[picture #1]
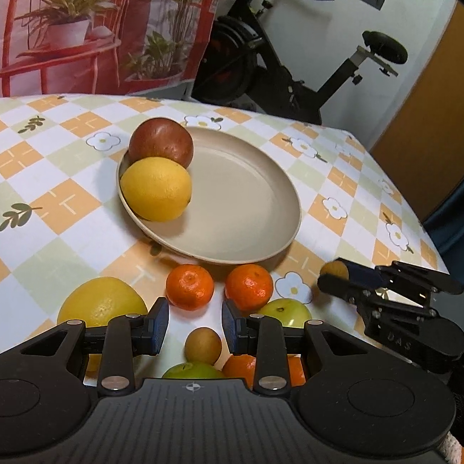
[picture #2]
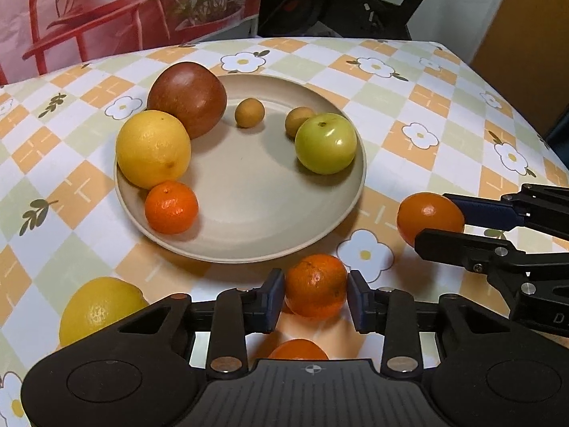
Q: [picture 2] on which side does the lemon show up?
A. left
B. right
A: A
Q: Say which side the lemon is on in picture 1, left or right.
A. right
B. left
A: B
